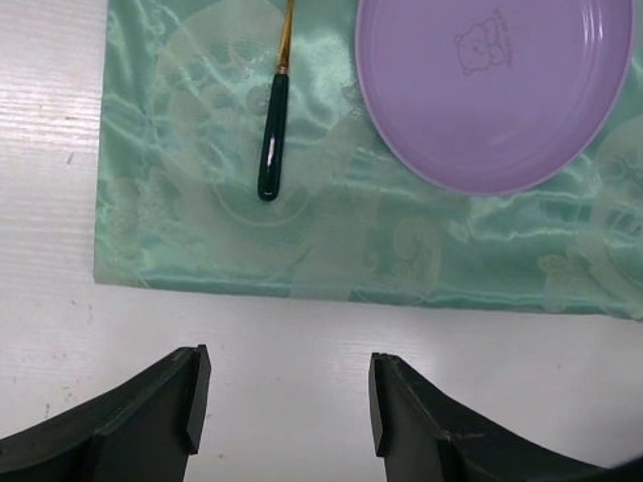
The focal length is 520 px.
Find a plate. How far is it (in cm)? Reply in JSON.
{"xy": [493, 81], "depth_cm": 36.5}
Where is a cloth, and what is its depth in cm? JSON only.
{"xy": [621, 237], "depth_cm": 41.6}
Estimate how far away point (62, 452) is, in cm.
7.3
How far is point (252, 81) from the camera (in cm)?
34.0
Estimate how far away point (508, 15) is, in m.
0.354
